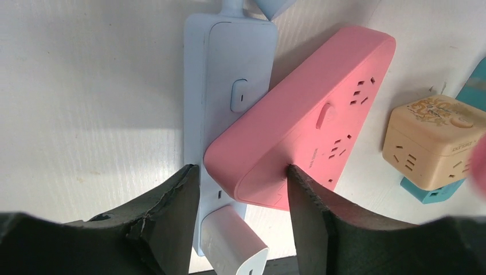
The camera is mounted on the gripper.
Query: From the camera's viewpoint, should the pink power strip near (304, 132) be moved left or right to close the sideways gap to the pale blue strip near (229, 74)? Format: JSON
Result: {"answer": "left"}
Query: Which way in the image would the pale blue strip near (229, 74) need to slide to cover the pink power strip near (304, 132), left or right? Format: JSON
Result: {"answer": "right"}
